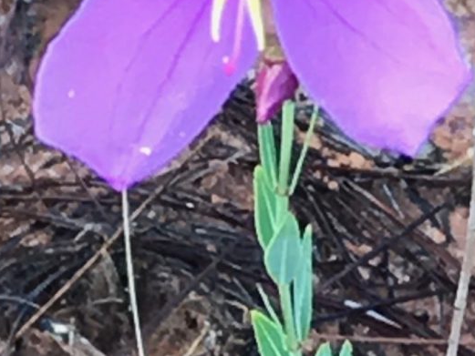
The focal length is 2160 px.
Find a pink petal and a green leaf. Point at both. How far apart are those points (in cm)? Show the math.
Pink petal: at (139, 68), depth ≈ 19.0 cm
Green leaf: at (304, 289), depth ≈ 20.4 cm
Offset across the image ≈ 2.5 cm
Depth offset = 20.4 - 19.0 = 1.4 cm
Straight-line distance = sqrt(offset across the image^2 + depth offset^2) = sqrt(2.5^2 + 1.4^2) = 2.9 cm
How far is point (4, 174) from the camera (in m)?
0.282
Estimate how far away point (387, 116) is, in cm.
18.7
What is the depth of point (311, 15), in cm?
19.0
